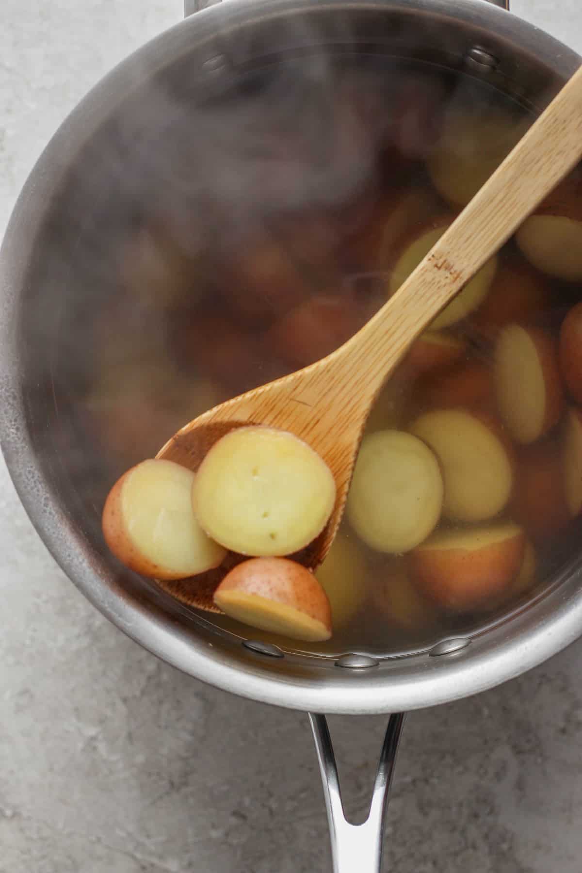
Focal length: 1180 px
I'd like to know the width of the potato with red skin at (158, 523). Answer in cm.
3.9
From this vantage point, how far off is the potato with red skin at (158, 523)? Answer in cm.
38.1
